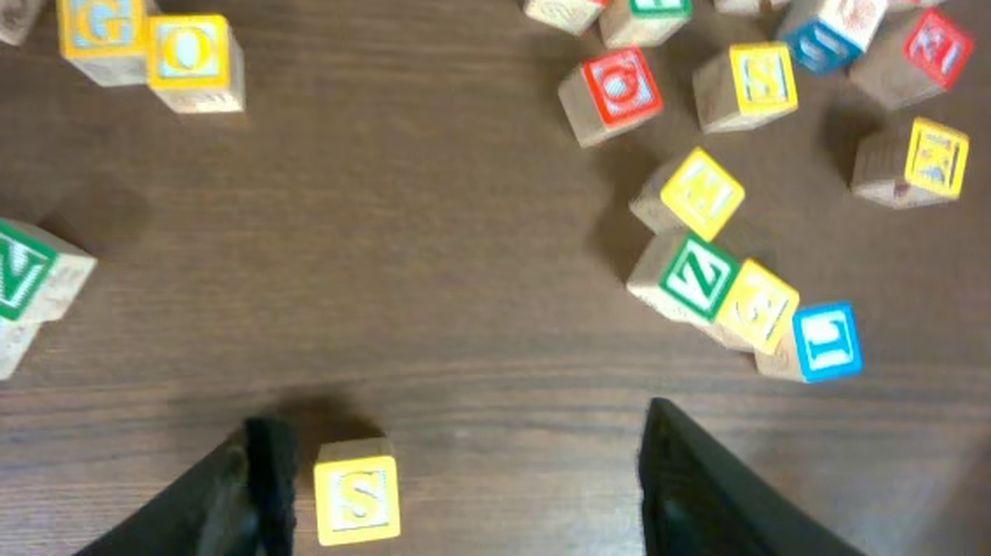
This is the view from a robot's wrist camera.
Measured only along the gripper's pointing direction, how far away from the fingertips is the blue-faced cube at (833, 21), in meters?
0.214 m
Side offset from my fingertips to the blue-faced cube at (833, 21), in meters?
Right: 0.182 m
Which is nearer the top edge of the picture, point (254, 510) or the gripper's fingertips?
The gripper's fingertips
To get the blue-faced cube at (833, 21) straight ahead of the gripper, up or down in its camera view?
Up
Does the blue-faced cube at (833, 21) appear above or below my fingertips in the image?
Above
